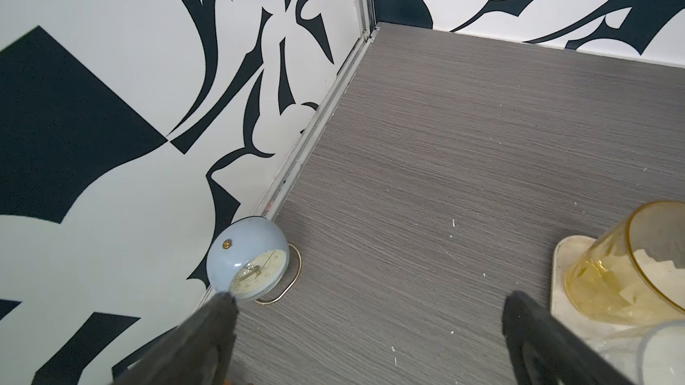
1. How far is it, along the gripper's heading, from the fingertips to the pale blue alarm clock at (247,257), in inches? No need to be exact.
Looks like 6 in.
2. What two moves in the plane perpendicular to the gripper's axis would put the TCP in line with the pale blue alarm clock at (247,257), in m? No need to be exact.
The alignment correction needed for the pale blue alarm clock at (247,257) in the gripper frame is 0.12 m to the left and 0.14 m down.
